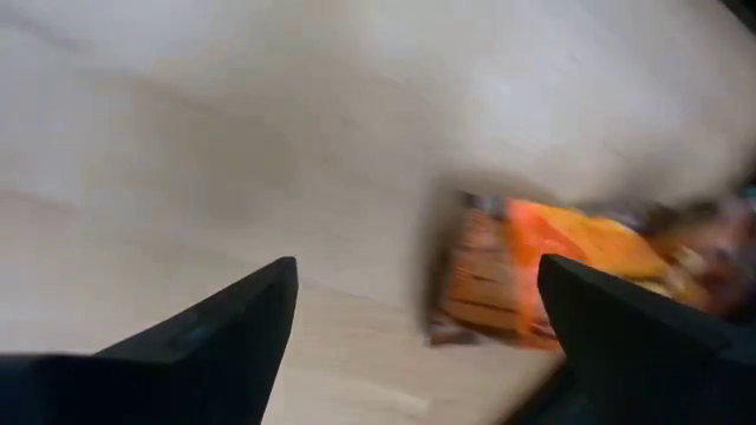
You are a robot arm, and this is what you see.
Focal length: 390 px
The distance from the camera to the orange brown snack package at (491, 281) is 14.3 cm.
